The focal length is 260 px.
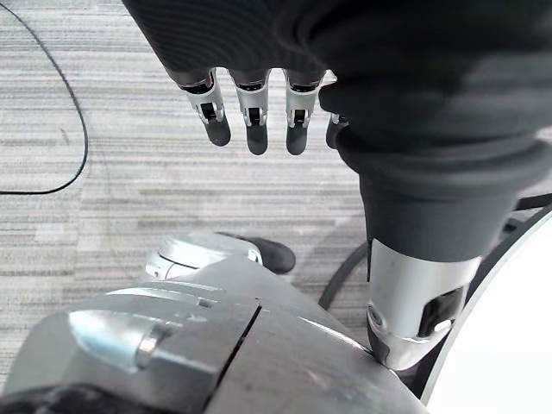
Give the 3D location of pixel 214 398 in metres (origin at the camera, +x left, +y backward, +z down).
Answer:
(0.024, -0.091, 0.065)

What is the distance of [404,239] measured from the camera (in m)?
0.07

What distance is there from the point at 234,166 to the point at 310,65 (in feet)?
1.61

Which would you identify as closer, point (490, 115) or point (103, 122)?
point (490, 115)

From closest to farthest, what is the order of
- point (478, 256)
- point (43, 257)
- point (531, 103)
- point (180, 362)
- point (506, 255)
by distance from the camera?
point (531, 103) < point (478, 256) < point (180, 362) < point (506, 255) < point (43, 257)

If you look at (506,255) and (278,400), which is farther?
(506,255)

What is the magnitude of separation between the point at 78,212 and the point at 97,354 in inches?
23.12

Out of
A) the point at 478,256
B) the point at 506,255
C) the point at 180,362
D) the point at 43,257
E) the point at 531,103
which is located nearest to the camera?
the point at 531,103

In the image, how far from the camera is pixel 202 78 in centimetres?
13.1

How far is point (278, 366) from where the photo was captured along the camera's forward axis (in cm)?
8.0

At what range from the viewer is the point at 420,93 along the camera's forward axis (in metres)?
0.04

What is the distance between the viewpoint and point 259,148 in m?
0.23

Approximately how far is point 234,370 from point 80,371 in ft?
0.17

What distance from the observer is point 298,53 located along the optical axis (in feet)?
0.28

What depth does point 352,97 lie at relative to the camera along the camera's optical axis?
57mm

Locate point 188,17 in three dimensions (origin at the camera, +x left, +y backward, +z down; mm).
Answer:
(27, -74, -56)

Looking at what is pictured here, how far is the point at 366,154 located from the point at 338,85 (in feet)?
0.06

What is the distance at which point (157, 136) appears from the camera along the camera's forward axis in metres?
0.57

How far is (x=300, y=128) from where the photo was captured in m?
0.19

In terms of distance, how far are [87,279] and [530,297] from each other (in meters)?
0.68

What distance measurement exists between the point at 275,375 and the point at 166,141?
59.1cm

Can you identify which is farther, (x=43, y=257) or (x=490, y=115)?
(x=43, y=257)

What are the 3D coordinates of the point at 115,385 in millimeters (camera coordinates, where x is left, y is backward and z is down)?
(47, -73, 49)
